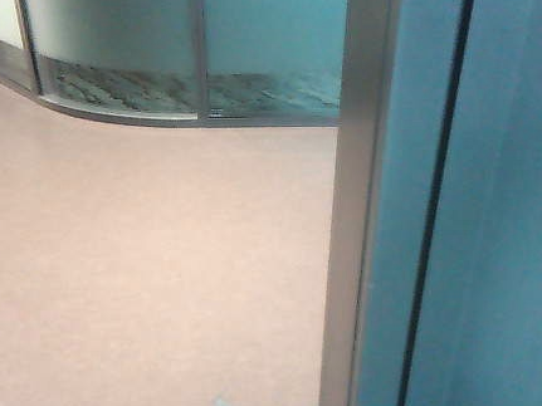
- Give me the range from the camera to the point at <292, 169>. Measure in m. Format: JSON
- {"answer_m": 2.316}
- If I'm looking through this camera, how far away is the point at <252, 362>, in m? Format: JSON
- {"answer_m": 1.370}
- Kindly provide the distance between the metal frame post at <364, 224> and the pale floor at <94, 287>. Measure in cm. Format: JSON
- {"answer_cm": 146.8}
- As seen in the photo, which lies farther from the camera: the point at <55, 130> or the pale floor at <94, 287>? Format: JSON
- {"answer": "point at <55, 130>"}
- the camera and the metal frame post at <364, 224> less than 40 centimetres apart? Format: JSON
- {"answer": true}
